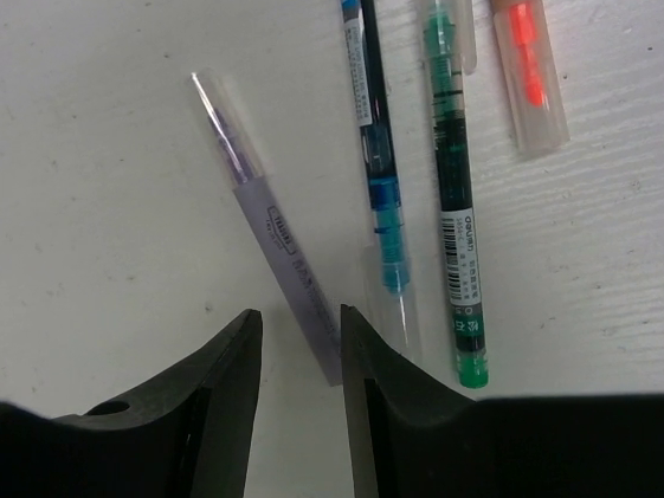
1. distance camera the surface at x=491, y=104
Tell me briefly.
The surface at x=491, y=104 has a depth from the camera of 0.138 m.
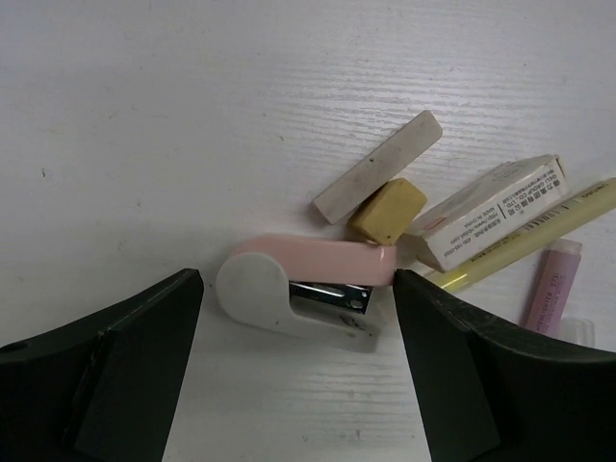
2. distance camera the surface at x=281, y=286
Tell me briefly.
The surface at x=281, y=286 has a depth from the camera of 0.127 m.
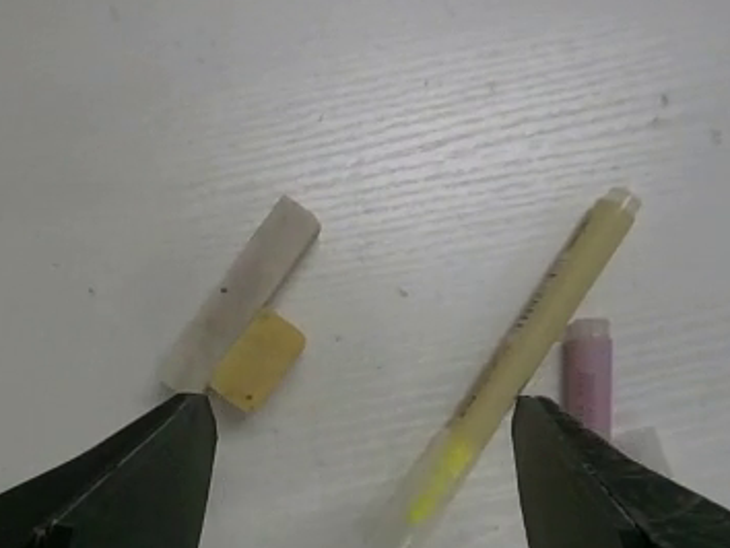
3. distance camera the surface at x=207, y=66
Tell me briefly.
The surface at x=207, y=66 has a depth from the camera of 0.221 m.
